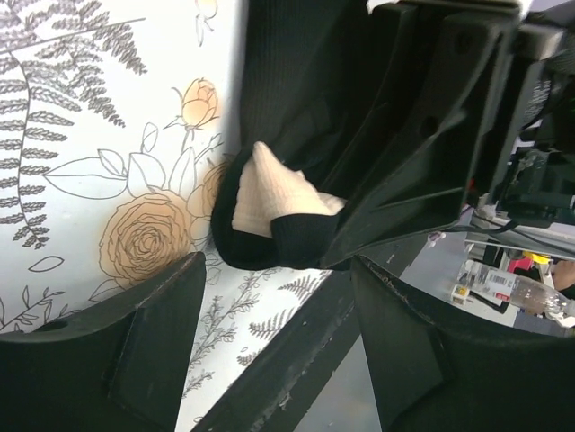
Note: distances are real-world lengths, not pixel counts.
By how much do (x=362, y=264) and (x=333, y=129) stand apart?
0.078 metres

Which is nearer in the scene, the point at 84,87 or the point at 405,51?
the point at 84,87

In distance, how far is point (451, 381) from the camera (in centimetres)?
6.2

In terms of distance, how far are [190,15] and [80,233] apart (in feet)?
0.277

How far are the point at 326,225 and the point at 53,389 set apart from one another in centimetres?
11.3

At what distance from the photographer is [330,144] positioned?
17.6cm

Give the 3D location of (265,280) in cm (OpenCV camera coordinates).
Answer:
(-0.9, 3.5, 20.4)

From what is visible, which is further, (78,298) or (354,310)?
(354,310)

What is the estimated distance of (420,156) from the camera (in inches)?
6.40

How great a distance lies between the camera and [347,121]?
17.9 cm

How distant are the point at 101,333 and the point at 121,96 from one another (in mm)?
79

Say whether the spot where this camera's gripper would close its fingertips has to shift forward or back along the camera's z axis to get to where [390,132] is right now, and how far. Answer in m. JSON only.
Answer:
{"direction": "forward", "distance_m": 0.025}

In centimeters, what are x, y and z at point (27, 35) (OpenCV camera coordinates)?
(-6.6, -4.8, 9.0)

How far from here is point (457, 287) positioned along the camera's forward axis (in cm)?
80.7

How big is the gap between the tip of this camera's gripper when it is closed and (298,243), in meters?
0.014

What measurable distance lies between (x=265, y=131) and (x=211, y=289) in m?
0.079

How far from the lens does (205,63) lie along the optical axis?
0.440ft

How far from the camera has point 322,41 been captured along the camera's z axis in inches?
6.36

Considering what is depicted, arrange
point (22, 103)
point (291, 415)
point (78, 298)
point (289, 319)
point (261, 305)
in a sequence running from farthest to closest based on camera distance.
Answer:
1. point (291, 415)
2. point (289, 319)
3. point (261, 305)
4. point (78, 298)
5. point (22, 103)

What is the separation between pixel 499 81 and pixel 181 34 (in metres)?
0.127

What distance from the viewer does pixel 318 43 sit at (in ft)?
0.525

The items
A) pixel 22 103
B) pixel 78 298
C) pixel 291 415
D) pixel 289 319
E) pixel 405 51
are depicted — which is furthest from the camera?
pixel 291 415

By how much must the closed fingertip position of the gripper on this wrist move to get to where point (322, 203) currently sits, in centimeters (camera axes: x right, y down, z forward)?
(2.0, -2.5, 0.2)

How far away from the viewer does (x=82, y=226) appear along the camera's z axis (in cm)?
11.4

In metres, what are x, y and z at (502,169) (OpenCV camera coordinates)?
(0.111, -0.025, 0.175)

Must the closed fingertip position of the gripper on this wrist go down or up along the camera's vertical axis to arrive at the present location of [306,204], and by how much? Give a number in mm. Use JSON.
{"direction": "up", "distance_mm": 24}

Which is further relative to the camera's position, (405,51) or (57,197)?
(405,51)
